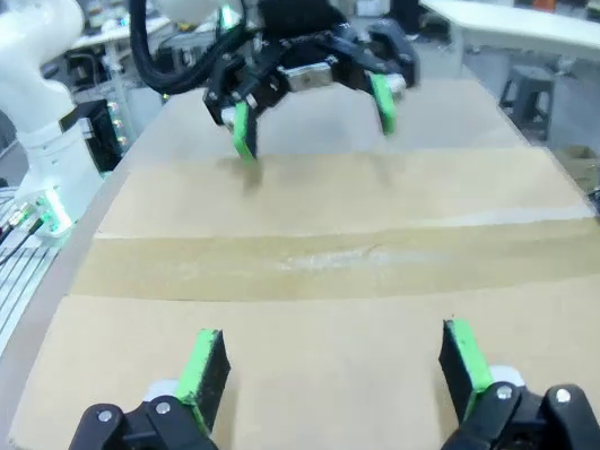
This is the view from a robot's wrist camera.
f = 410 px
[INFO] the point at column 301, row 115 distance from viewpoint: 61.5 cm
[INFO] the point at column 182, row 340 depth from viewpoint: 16.7 cm
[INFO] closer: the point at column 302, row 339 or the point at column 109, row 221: The point at column 302, row 339
